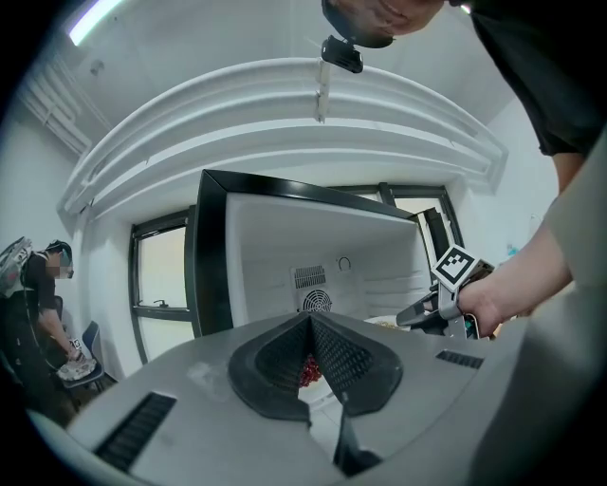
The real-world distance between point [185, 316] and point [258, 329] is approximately 131.1 centimeters.
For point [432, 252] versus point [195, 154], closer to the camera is point [432, 252].
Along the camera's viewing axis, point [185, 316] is 85.7 centimeters out.
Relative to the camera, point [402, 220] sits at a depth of 23.9 centimeters.
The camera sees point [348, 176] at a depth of 101.8 centimeters.
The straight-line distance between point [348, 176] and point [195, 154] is 113.3 centimeters.
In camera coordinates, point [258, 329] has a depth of 8.1 centimeters.
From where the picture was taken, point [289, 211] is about 13.2 centimeters away.
